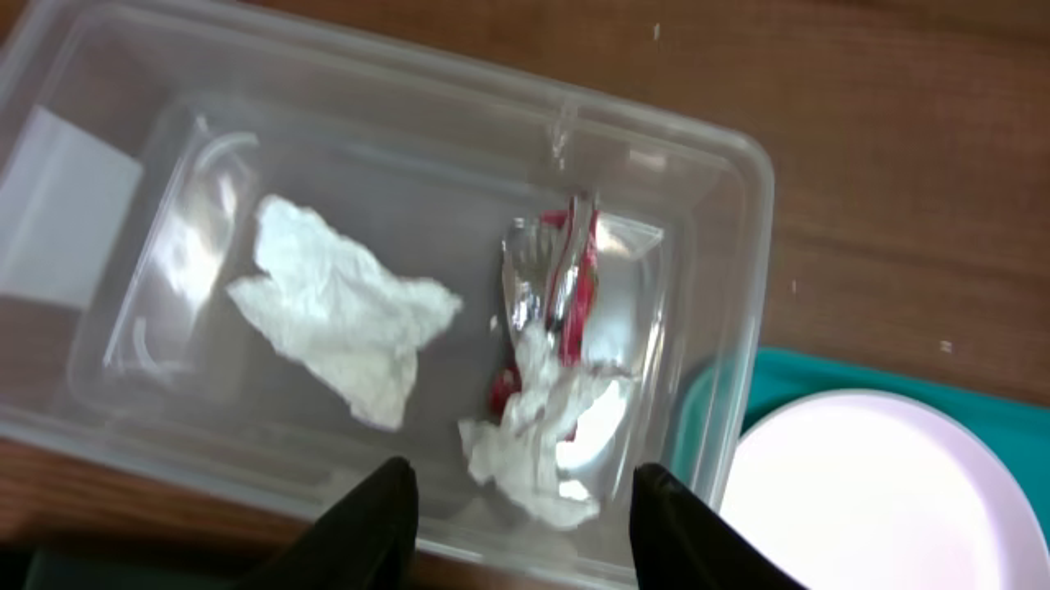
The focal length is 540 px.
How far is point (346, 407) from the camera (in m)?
0.29
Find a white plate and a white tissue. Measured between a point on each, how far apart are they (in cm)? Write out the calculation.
White plate: pixel (876, 500), depth ≈ 29.0 cm
White tissue: pixel (348, 318), depth ≈ 28.0 cm
Difference across the image ≈ 30.3 cm
Depth difference = 29.0 − 28.0 = 1.0 cm
Total distance = √(difference across the image² + depth difference²) = √(30.3² + 1.0²) = 30.3 cm
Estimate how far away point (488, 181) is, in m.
0.32
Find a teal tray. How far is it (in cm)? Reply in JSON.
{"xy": [793, 376], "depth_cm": 29.6}
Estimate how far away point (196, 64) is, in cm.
26.1
